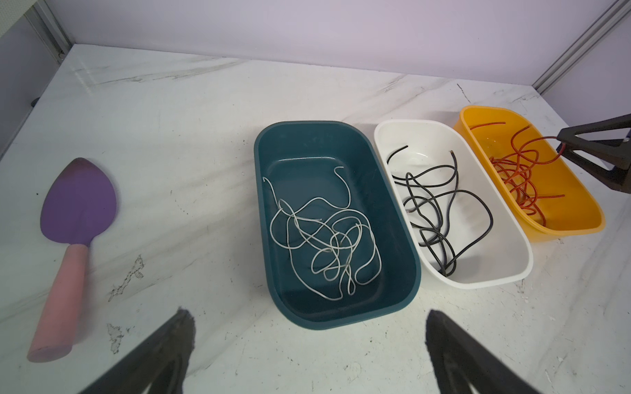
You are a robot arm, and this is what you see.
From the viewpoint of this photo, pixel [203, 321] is 0.245 metres away.
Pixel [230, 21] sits 0.454 metres from the camera.
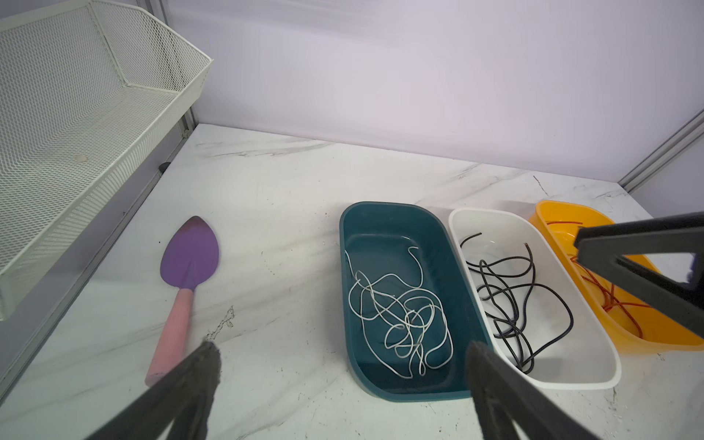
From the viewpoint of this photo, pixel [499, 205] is 0.540 metres away.
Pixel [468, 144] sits 0.631 metres from the camera.
